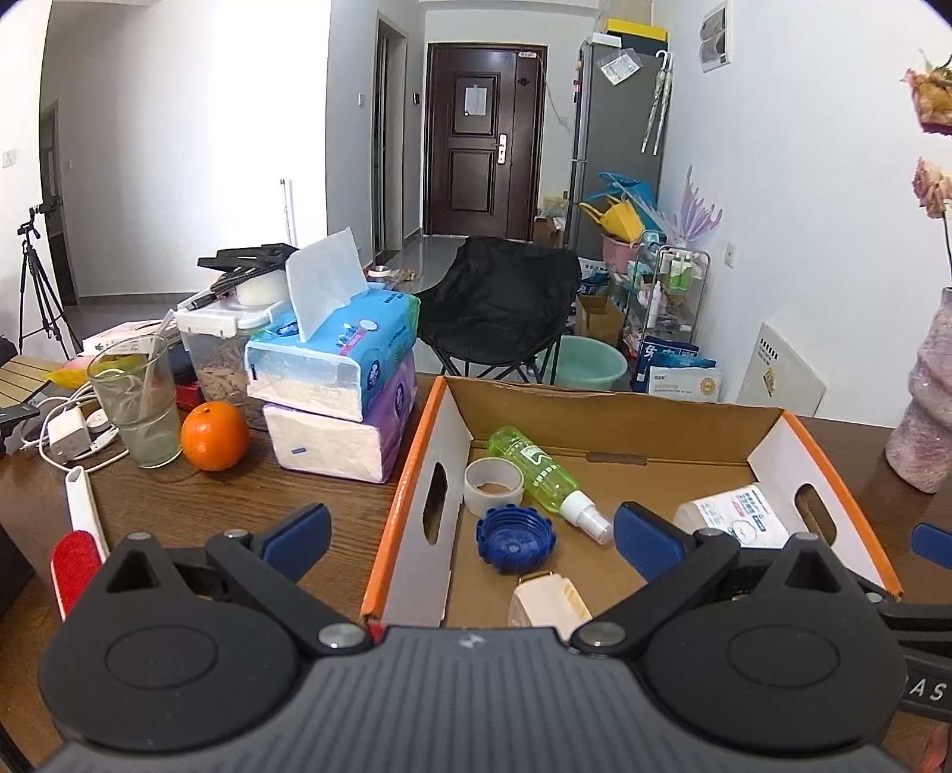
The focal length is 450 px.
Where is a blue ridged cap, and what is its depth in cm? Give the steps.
Position in the image: (513, 538)
Edge pixels: (476, 539), (555, 539)
Size in the image = 555 - 476 = 79 px
Physical size ≈ 5.2 cm
Distance = focal length × physical size / size in the image = 450 × 5.2 / 79 = 29.6 cm
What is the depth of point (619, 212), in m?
2.250
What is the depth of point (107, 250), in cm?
258.1
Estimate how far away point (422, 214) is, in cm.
437.0
